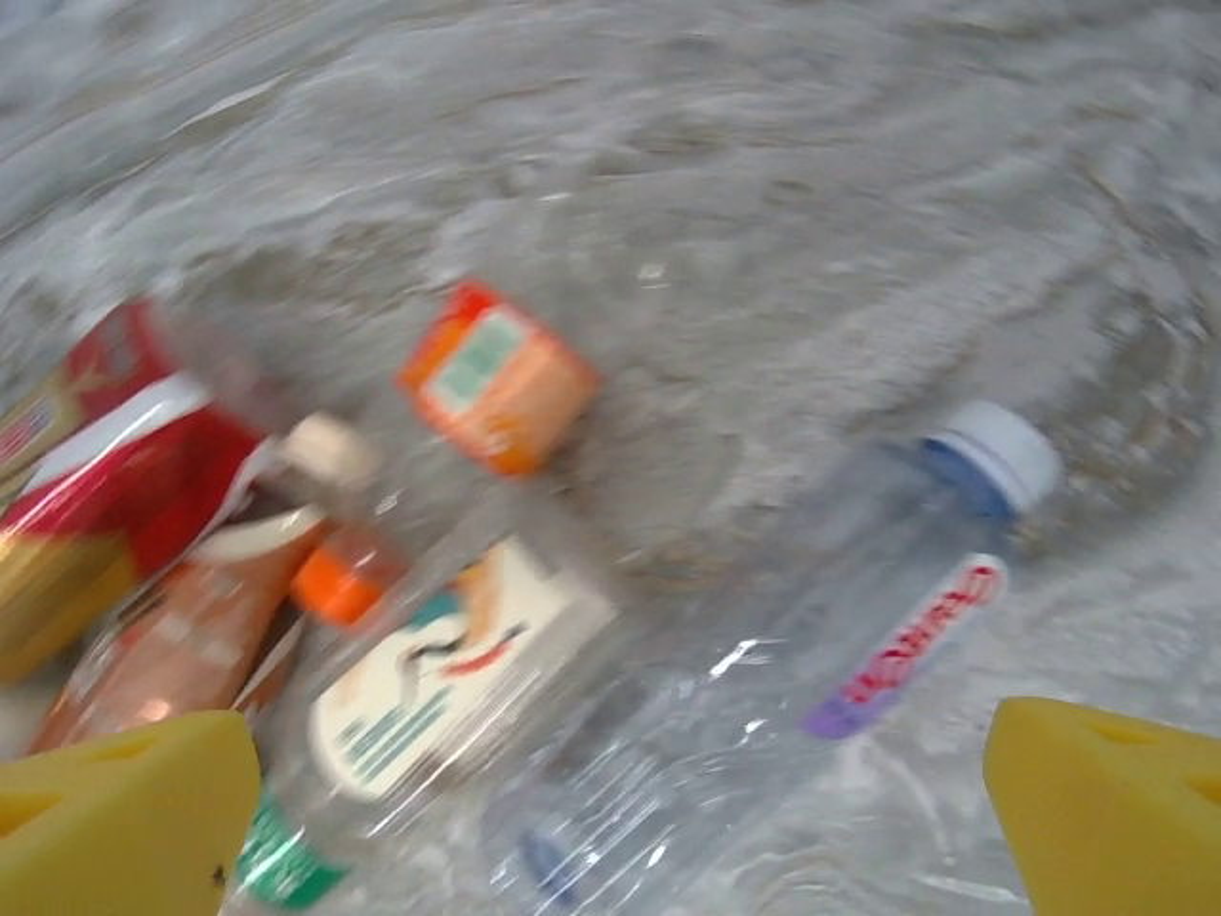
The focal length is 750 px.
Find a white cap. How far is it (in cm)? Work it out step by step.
Position in the image: (1019, 458)
Edges: (957, 412), (1050, 490)
Size in the image = sqrt((1050 - 957)**2 + (490 - 412)**2) = 121 px
True size ~ 3.1 cm
Depth = focal length * true size / size in the image = 750 * 3.1 / 121 = 19.2 cm
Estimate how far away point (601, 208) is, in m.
0.29
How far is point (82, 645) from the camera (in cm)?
27.8
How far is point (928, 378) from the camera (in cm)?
24.5
